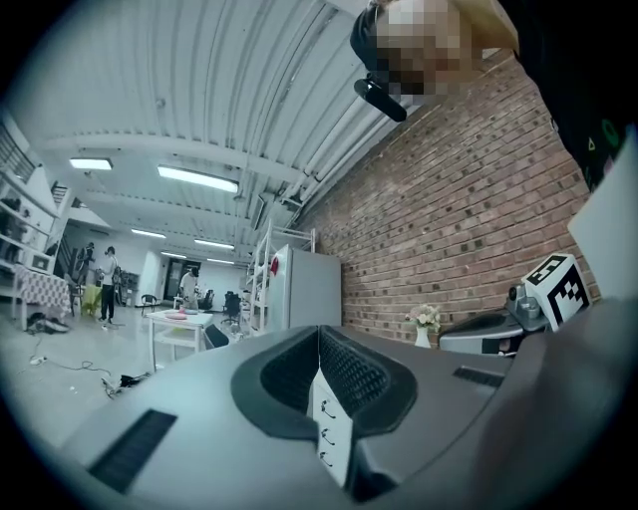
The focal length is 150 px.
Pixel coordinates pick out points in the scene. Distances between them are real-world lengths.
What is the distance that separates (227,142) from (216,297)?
381.2 cm

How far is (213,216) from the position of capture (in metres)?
3.230

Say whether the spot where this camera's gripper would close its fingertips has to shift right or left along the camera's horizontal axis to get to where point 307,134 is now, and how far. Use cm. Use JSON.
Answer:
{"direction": "left", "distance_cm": 12.0}

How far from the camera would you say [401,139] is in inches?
41.54

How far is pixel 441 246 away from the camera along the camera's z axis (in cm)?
74.3

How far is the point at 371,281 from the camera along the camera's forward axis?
3.902ft

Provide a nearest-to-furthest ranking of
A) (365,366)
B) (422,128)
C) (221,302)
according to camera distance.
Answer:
(365,366) → (422,128) → (221,302)

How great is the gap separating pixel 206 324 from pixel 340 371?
6.273 feet

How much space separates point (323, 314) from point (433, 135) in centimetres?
168.4

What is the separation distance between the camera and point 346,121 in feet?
3.701

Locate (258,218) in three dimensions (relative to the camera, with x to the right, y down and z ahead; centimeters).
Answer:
(-120.5, -70.8, 299.8)

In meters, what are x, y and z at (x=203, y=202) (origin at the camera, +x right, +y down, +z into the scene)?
(-2.510, -1.113, 2.821)

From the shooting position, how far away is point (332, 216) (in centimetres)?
190.2

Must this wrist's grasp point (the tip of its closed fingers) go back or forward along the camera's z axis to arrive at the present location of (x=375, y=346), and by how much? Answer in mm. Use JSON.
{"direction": "back", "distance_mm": 39}

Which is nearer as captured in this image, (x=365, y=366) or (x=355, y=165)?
(x=365, y=366)

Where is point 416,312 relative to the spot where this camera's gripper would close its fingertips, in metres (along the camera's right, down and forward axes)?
(0.501, 0.253, 0.547)

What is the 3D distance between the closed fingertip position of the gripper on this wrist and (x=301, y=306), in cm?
111.9

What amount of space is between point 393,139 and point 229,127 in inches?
75.17

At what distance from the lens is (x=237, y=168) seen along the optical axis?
2052 mm

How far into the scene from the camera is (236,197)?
2.180 metres

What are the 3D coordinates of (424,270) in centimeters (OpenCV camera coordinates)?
(67.2, 11.3, 81.9)

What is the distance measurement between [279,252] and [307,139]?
1537 mm

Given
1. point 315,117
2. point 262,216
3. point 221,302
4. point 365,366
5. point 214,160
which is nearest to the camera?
point 365,366

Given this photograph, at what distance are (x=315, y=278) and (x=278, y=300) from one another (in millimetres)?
363

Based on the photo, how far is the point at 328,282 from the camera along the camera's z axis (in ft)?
4.420

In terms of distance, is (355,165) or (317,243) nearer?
(355,165)

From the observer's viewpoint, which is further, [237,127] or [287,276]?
[237,127]
